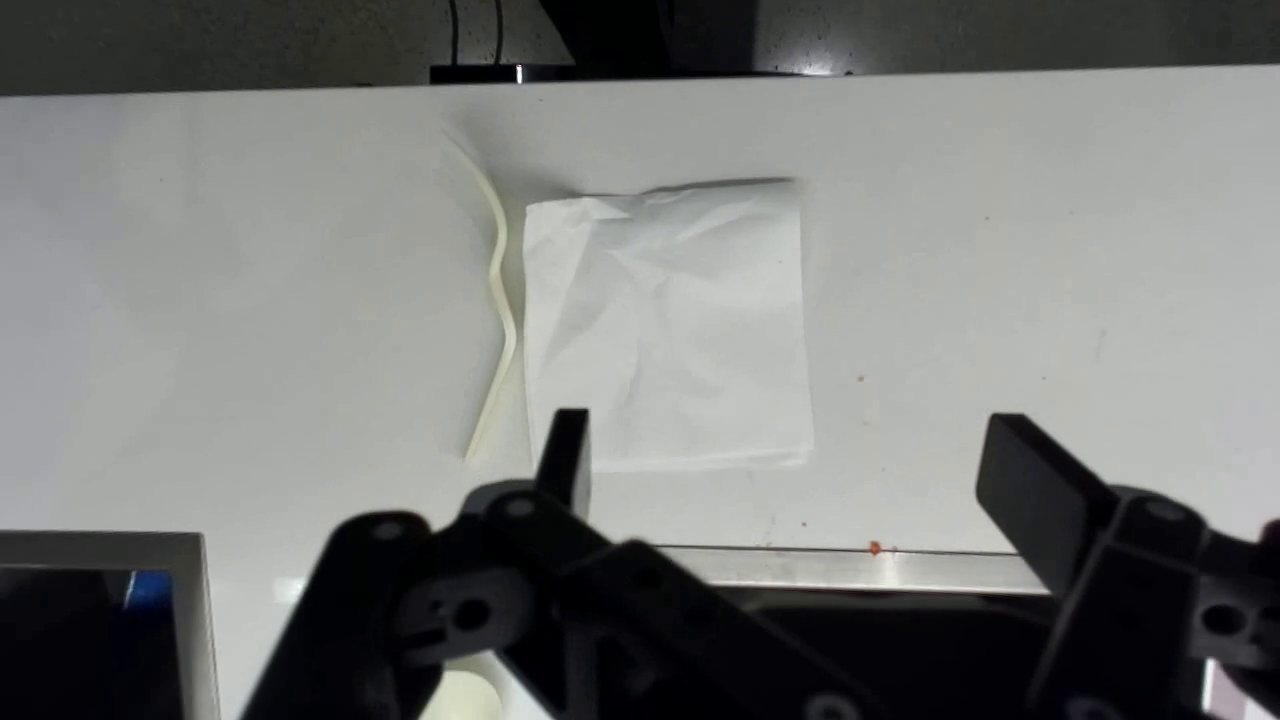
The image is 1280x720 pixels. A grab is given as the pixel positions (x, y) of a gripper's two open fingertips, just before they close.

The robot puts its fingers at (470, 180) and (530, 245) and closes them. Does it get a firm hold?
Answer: No

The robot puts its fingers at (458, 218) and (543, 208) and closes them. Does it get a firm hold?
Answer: Yes

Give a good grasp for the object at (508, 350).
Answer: [[468, 268], [539, 258]]

